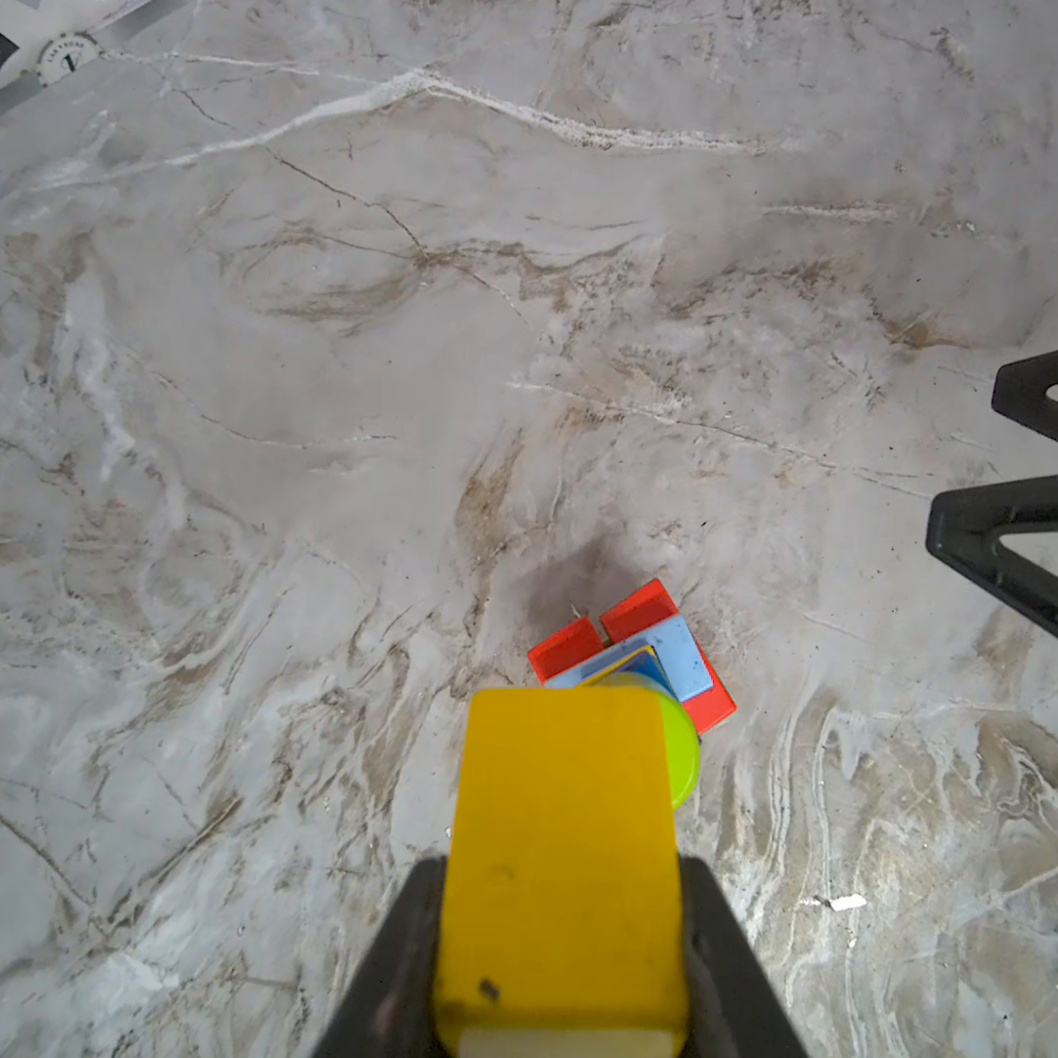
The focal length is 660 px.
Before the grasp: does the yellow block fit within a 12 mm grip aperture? no
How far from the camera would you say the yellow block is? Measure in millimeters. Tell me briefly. Close to 80 mm.
